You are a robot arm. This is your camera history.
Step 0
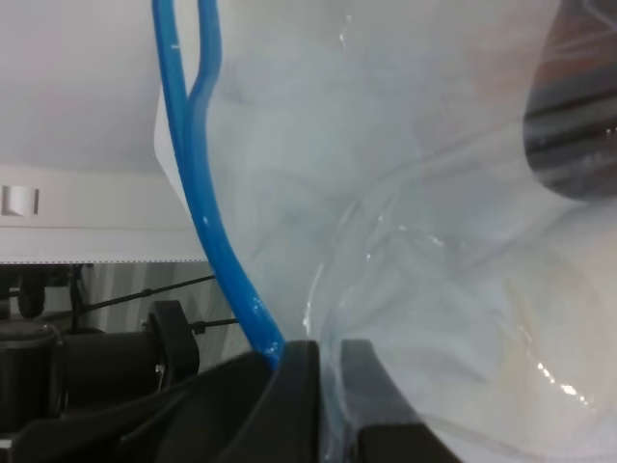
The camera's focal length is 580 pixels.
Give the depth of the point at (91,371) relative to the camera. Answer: about 563 mm
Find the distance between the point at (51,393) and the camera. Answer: about 550 mm
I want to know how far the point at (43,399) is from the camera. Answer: about 547 mm
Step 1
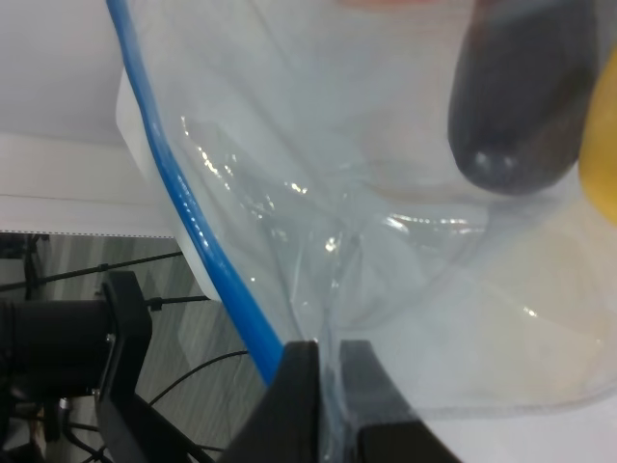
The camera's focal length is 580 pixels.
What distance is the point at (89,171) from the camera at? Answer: about 1434 mm
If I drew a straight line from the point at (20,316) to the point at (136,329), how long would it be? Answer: about 110 mm
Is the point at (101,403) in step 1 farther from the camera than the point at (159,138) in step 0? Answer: no
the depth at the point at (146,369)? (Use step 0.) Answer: about 588 mm
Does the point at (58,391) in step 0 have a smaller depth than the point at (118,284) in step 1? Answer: yes
